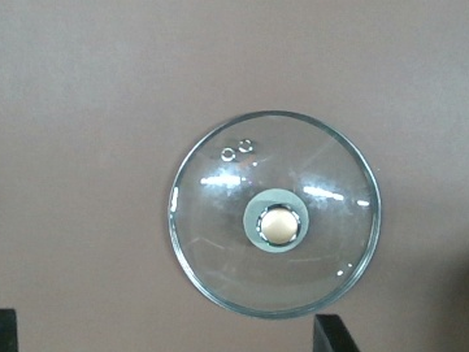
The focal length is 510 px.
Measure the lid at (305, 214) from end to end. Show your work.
Physical span ≈ 24.1 cm
Opposite edges: (169, 214), (380, 214)
Span in the image = 380 - 169 = 211 px
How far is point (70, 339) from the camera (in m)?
0.592
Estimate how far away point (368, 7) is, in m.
0.565
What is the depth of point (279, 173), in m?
0.576
